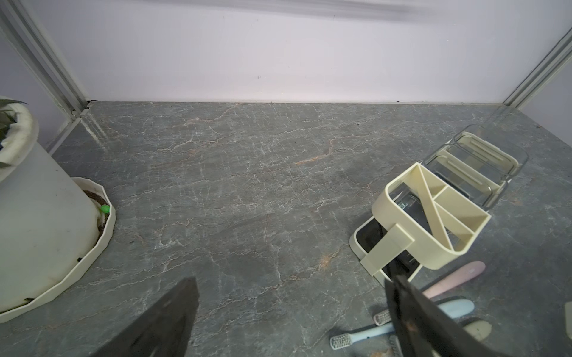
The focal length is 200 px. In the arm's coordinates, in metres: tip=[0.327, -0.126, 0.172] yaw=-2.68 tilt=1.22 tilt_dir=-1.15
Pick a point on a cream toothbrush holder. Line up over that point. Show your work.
Cream toothbrush holder: at (399, 213)
Spot straight below the gripper: (272, 336)
Gap right in the picture ≈ 0.112 m
Gap up in the picture ≈ 0.078 m
Picture right, in the arm's axes = (cos(yaw), sin(yaw)) = (cos(-2.68), sin(-2.68)) = (-0.895, -0.445)
Picture up, in the arm's axes = (-sin(yaw), cos(yaw)) = (0.445, -0.895)
Move = gap right · picture right + gap up · picture up = 0.112 · (-0.895, -0.445) + 0.078 · (0.445, -0.895) = (-0.066, -0.120) m
Goal = tip + move = (0.327, -0.126) + (-0.066, -0.120) = (0.261, -0.246) m
Distance to move = √((-0.066)² + (-0.120)²) = 0.137 m
Lined up to begin with (within 0.02 m)? 0.137 ≥ 0.02, so no
